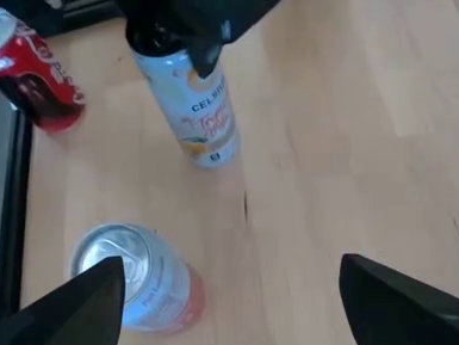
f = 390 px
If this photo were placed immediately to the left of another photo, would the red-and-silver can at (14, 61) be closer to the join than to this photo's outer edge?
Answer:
no
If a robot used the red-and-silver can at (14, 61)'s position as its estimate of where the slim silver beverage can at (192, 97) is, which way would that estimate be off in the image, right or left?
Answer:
left
